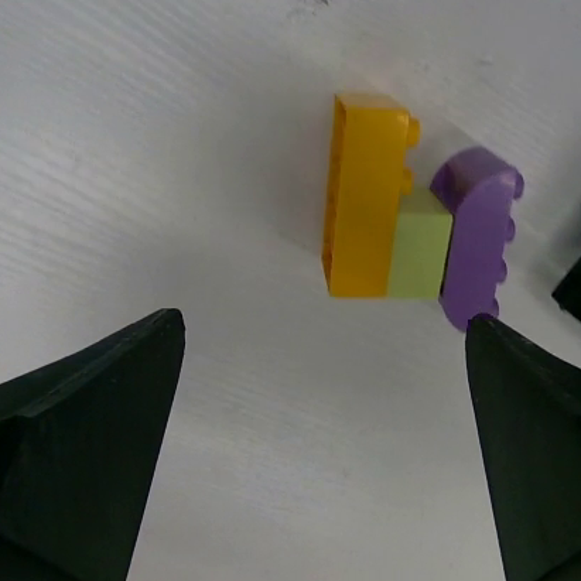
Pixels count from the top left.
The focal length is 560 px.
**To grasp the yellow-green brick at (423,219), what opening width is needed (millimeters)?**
Something like 18 millimeters.

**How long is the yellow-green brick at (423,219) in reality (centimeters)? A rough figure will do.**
Probably 4 centimeters.

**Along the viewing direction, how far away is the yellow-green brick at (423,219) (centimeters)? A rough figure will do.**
Close to 18 centimeters.

